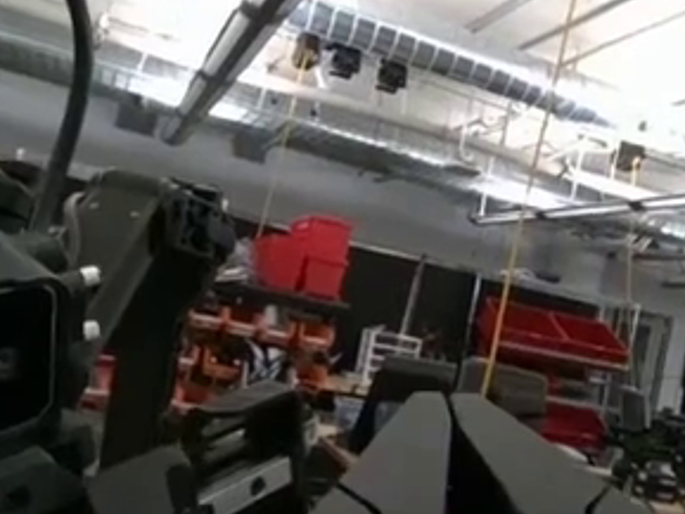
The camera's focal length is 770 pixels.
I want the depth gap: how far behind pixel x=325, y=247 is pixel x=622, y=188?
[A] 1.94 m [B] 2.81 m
B

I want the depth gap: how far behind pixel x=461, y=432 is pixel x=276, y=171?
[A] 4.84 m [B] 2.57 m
A

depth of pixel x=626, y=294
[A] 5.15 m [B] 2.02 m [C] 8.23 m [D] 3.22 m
A

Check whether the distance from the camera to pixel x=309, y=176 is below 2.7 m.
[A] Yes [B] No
B

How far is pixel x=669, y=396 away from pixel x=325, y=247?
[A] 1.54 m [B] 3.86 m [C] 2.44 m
B

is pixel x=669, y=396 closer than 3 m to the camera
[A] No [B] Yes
A

